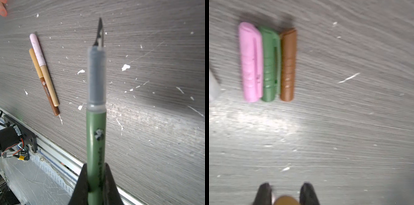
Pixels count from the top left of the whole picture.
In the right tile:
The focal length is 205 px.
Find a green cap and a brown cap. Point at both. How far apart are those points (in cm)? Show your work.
Green cap: at (270, 64), depth ≈ 15.8 cm
Brown cap: at (288, 66), depth ≈ 16.4 cm
Gap in the image plane ≈ 1.4 cm
Depth gap = 16.4 − 15.8 = 0.6 cm
Straight-line distance = √(gap in the image plane² + depth gap²) = √(1.4² + 0.6²) = 1.5 cm
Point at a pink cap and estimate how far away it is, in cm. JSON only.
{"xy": [250, 61], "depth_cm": 15.3}
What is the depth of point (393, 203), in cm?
34.7
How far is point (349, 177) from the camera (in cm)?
27.6
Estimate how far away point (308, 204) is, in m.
0.08
